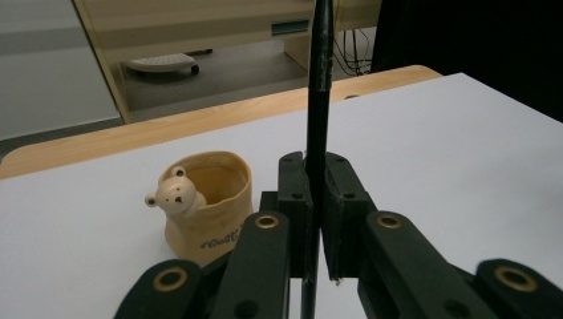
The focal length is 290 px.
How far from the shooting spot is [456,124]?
45.3cm

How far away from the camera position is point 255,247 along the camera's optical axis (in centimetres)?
6.2

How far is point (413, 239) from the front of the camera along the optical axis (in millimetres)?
64

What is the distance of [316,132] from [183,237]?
7.27 inches

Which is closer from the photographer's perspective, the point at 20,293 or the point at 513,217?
the point at 20,293

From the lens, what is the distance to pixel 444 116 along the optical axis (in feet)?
1.54

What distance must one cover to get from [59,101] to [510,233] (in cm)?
152.8

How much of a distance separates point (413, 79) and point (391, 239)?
635 mm

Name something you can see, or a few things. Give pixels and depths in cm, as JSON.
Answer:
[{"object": "cup", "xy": [207, 214], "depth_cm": 22.0}, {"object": "stick", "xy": [318, 120], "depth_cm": 8.8}]

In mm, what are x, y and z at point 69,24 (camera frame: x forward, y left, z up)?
(1070, 794, 503)

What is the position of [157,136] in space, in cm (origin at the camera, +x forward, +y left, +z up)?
(43.5, 18.8, 3.4)

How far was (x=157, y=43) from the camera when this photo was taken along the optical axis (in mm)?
1284

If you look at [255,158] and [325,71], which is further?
[255,158]

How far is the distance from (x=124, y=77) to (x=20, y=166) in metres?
1.64

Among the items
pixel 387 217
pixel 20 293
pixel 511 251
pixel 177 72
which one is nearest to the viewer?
pixel 387 217

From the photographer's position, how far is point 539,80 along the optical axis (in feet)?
3.05

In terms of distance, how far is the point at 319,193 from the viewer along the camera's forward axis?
94 millimetres

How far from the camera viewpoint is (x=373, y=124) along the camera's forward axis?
1.460 feet
